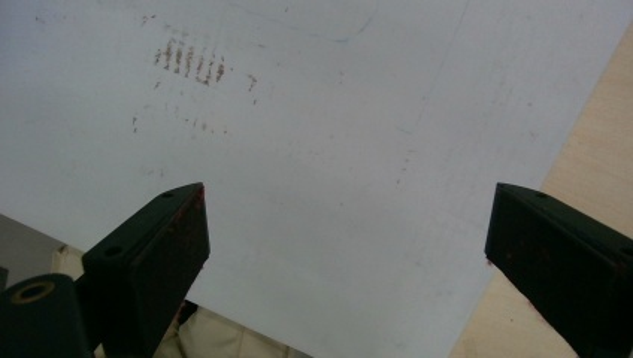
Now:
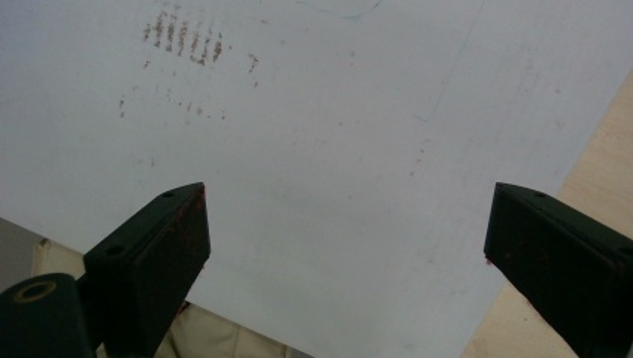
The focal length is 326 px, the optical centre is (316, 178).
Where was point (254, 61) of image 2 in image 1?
[253, 81]
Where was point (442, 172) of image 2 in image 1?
[426, 180]
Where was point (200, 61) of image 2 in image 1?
[205, 82]
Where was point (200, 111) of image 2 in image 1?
[205, 126]
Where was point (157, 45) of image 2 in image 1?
[167, 68]
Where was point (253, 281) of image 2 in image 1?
[253, 283]
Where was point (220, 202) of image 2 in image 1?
[222, 209]
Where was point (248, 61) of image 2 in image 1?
[247, 81]
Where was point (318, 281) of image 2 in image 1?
[314, 283]
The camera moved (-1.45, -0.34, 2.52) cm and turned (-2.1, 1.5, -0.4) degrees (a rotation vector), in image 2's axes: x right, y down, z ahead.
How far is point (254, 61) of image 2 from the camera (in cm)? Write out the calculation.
Same point in image 1: (253, 81)
Lens distortion: small
Corrected for the turn = (253, 81) rotated by (2.1, -1.5, 0.4) degrees = (244, 67)
Disparity in x = 244 - 254 = -10 px
Pixels from centre = 244 - 316 = -72 px
Depth = (focal length · move right - pixels from centre · move ahead) / disparity = (326 · (-1.45) - (-72) · 2.52) / (-10) = (-472.7 - (-181.44)) / (-10) = -291.26 / (-10) = 29.1 cm
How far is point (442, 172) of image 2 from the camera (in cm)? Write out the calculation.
Same point in image 1: (426, 180)
Lens distortion: small
Corrected for the turn = (426, 180) rotated by (2.1, -1.5, 0.4) degrees = (417, 169)
Disparity in x = 417 - 442 = -25 px
Pixels from centre = 417 - 316 = 101 px
Depth = (focal length · move right - pixels from centre · move ahead) / disparity = (326 · (-1.45) - 101 · 2.52) / (-25) = (-472.7 - 254.52) / (-25) = -727.22 / (-25) = 29.1 cm
